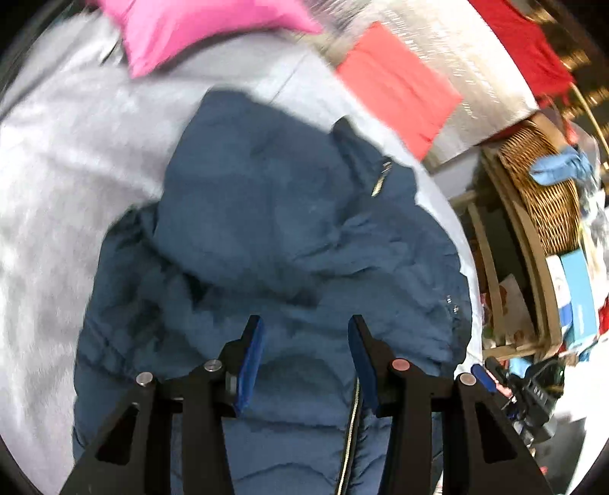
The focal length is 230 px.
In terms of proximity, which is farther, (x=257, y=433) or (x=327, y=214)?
(x=327, y=214)

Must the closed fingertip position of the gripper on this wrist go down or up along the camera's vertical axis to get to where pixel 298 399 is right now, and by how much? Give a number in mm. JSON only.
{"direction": "down", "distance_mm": 73}

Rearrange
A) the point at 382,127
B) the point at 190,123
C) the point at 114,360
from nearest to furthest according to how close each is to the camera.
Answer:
the point at 114,360 < the point at 190,123 < the point at 382,127

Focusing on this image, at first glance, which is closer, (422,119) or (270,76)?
(270,76)

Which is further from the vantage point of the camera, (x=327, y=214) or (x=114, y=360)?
(x=327, y=214)

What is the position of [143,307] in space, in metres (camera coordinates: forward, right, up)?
(0.125, -0.106, -0.031)

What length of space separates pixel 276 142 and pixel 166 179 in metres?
0.11

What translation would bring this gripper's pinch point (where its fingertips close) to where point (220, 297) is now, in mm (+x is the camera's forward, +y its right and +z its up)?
(30, -60, 8)

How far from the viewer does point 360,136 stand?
283 mm

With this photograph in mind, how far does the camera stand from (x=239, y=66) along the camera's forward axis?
27.2cm

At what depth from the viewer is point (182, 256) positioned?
0.480 ft

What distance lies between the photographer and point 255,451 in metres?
0.12

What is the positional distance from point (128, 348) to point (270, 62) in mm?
432

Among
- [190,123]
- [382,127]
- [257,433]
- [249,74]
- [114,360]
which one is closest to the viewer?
[114,360]

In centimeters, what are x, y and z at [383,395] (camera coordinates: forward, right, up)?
(6.6, 2.6, -4.5)

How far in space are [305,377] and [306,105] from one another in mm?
400

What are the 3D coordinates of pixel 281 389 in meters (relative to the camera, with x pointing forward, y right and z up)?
(0.155, -0.017, -0.096)

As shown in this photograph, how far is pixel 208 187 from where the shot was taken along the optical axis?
150mm

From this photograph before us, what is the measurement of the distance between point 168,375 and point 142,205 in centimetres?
13.1

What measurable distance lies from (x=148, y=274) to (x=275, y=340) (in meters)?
0.10

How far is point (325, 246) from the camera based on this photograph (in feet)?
0.59

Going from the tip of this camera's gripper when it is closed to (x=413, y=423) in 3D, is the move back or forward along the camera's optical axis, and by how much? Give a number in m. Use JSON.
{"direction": "back", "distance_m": 0.082}

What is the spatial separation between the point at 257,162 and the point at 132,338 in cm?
15.8

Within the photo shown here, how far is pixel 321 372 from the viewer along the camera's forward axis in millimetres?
178

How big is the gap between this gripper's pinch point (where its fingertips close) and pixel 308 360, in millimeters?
65

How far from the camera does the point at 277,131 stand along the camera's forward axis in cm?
21.8

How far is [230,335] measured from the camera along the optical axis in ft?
0.50
